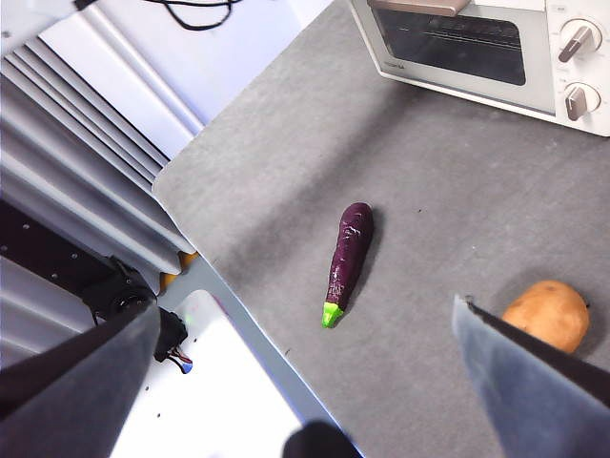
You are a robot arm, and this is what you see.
Measuring how far the eggplant is from the potato, with the tape's end hooked on the potato, which way does the tape run across the photo: right or left?
A. left
B. right
Answer: A
Would shifting the gripper slightly leftward, as seen by the camera, bring it nearer to the potato?
A. no
B. yes
Answer: A
Would a camera move just long enough to touch the potato be too short to touch the eggplant?
A. yes
B. no
Answer: A
If you convert top-origin pixel y to y-up coordinates using y' = height - y, which has the larger y', the potato or the eggplant?
A. the potato
B. the eggplant
Answer: B
Leaving out the nearer of the potato and the eggplant to the camera, is the eggplant the one left?
A. yes
B. no
Answer: A
